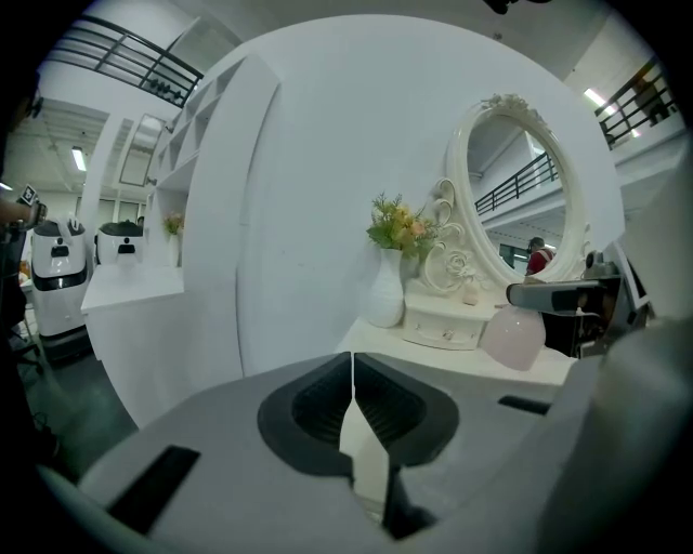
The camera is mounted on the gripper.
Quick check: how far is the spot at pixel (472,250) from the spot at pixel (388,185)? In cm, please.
about 30.7 cm
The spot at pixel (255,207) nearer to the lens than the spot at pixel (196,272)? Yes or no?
no
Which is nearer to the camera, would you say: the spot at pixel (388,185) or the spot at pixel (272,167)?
the spot at pixel (388,185)
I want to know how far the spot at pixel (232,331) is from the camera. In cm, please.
about 64.2 cm
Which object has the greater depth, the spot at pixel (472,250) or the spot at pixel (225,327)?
the spot at pixel (225,327)
